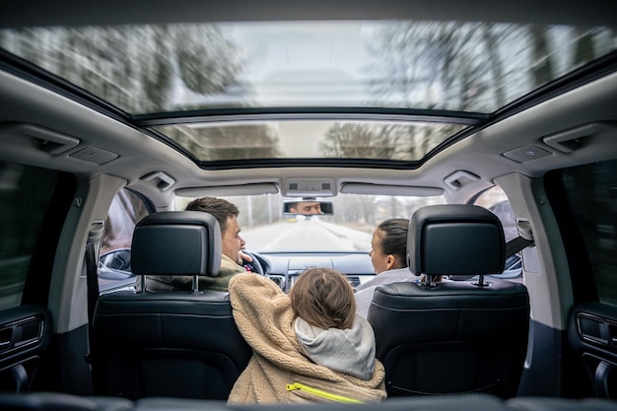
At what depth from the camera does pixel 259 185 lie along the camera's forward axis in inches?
173

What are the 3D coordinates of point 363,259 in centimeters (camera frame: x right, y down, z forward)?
(76, 75, 545)

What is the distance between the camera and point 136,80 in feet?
6.97

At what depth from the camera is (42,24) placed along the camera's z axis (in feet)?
5.09

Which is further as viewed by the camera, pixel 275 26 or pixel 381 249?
pixel 381 249

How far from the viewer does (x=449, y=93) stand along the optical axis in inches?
93.2

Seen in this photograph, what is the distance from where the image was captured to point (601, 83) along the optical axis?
69.2 inches

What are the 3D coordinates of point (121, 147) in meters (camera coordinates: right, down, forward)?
(-1.32, -0.41, 2.78)

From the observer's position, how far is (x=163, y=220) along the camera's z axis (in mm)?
2236

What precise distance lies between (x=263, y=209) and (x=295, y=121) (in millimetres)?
2305

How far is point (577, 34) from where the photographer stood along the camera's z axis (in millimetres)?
1617

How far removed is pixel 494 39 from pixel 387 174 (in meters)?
2.50

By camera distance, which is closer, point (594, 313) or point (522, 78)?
point (522, 78)

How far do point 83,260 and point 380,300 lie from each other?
97.4 inches

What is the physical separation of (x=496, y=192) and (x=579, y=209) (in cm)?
92

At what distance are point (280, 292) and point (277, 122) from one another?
54.3 inches

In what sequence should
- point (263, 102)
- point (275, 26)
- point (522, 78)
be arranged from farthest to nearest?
point (263, 102)
point (522, 78)
point (275, 26)

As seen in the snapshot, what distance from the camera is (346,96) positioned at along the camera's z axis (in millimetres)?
2418

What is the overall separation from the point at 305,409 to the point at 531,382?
128 inches

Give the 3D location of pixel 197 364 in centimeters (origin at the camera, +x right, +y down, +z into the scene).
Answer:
(-63, 91, 225)

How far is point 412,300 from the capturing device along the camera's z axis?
2168 mm

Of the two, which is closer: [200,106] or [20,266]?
[200,106]

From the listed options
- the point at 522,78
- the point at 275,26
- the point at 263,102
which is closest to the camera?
the point at 275,26
